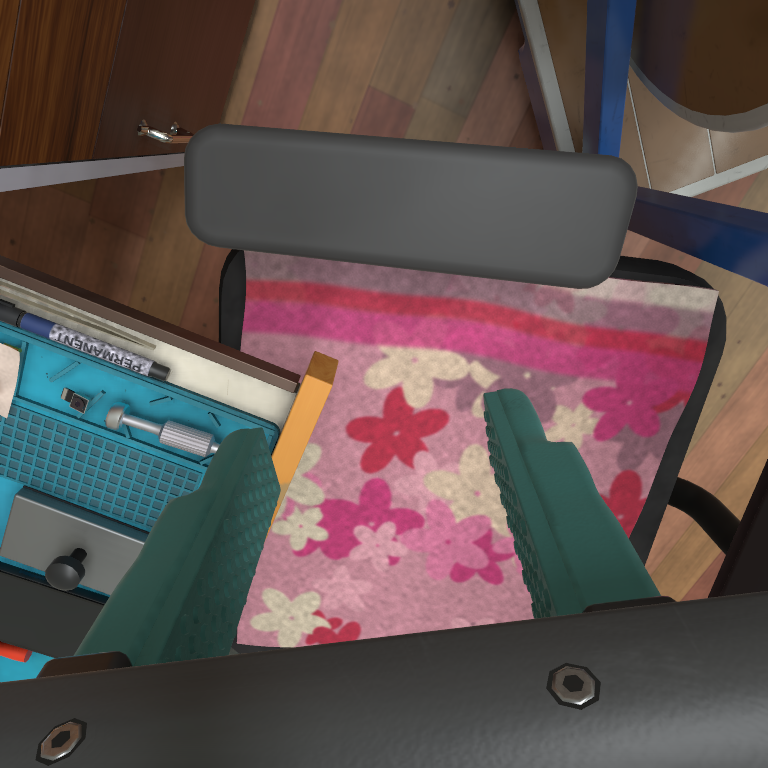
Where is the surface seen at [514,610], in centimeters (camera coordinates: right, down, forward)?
(15.1, 26.1, 67.5)

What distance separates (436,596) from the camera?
2.194ft

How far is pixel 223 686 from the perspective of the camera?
0.06 metres

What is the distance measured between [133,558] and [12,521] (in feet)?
0.29

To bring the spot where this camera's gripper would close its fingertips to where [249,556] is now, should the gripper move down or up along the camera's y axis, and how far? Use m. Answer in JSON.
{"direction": "down", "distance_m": 0.021}

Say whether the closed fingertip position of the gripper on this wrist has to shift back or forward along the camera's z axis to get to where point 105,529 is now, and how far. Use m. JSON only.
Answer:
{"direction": "forward", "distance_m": 0.270}

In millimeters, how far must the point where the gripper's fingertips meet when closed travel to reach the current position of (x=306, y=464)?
464

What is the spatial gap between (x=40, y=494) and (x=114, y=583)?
0.09 m

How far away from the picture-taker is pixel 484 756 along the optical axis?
0.163ft

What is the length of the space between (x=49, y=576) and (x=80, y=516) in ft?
0.14

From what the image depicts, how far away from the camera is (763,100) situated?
437 millimetres

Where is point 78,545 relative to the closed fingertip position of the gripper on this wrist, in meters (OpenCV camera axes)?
(-0.221, 0.103, 0.275)

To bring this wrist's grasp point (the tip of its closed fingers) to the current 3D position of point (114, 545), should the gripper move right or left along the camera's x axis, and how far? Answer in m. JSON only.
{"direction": "left", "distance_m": 0.195}

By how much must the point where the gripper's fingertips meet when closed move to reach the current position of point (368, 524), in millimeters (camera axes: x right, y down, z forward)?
(-15, 136, 480)

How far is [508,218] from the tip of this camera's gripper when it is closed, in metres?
0.27

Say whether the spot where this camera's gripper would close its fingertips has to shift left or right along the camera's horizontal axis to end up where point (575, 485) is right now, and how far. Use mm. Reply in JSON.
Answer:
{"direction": "right", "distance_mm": 35}

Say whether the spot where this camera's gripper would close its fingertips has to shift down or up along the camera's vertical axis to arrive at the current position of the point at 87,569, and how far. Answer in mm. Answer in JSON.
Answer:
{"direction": "down", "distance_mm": 123}

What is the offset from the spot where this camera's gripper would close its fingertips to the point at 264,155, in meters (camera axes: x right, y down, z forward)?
(-0.073, -0.158, 0.214)

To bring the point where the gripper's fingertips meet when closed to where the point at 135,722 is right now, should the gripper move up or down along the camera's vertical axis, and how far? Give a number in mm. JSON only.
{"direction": "down", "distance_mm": 19}

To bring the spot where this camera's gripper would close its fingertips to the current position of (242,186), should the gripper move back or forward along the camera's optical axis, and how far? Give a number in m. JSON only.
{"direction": "forward", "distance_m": 0.221}
